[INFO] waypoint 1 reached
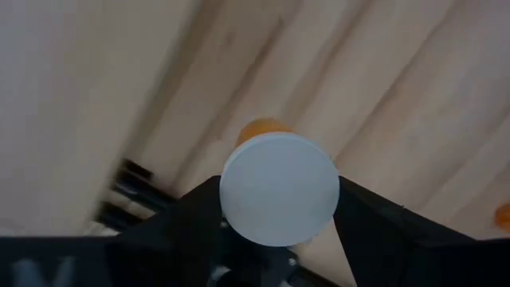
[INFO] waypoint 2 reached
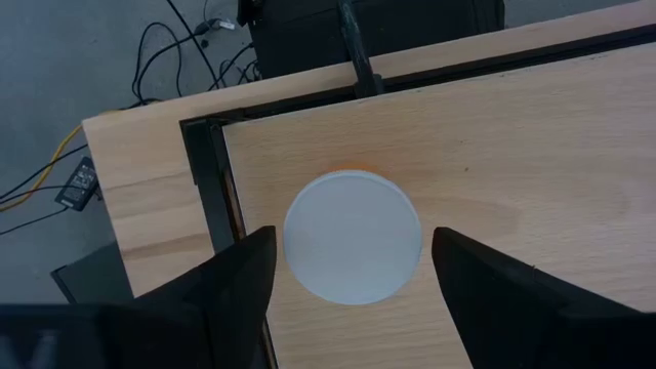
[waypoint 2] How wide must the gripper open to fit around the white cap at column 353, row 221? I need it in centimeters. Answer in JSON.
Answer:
{"value_cm": 4.1}
